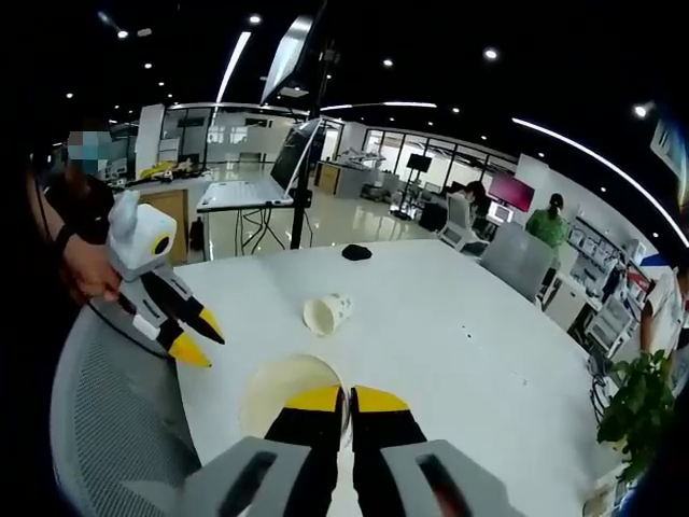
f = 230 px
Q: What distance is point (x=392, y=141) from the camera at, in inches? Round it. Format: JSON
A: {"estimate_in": 213}
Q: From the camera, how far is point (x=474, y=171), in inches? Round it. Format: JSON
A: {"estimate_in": 179}
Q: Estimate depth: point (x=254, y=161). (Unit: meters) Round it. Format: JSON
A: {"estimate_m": 5.45}
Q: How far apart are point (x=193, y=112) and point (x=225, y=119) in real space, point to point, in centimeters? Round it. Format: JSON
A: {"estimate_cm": 100}
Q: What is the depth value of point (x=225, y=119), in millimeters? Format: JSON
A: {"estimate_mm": 4352}
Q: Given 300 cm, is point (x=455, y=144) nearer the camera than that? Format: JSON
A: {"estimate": false}
